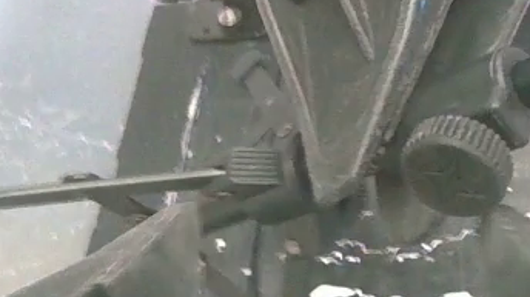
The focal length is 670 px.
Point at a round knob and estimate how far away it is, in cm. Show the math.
Location: (456, 159)
Edges: (406, 145), (507, 186)
Size in the image = √((507 - 406)² + (186 - 145)²) = 109 px
True size ≈ 2.2 cm
Distance from the camera = focal length · true size / size in the image = 670 · 2.2 / 109 = 13.5 cm
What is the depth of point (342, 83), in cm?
16.4
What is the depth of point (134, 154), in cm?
50.6
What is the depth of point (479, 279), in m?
0.403
